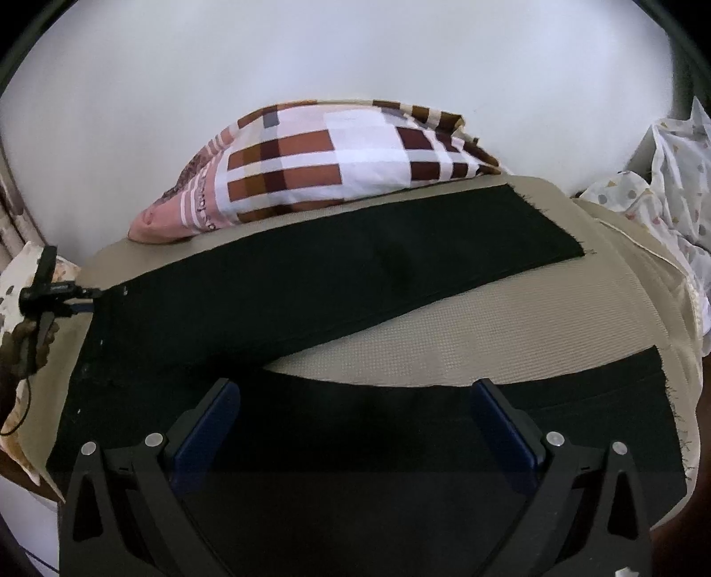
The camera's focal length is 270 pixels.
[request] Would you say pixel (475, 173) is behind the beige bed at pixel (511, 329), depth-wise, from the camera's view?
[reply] yep
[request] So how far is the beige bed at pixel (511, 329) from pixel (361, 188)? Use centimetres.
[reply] approx. 28.5 centimetres
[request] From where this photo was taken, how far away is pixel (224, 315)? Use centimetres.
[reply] approx. 27.6 centimetres
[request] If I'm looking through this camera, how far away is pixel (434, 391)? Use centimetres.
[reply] approx. 20.0 centimetres
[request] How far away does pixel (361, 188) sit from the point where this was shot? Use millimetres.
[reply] approx. 383 millimetres
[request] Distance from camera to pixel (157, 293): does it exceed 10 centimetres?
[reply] yep
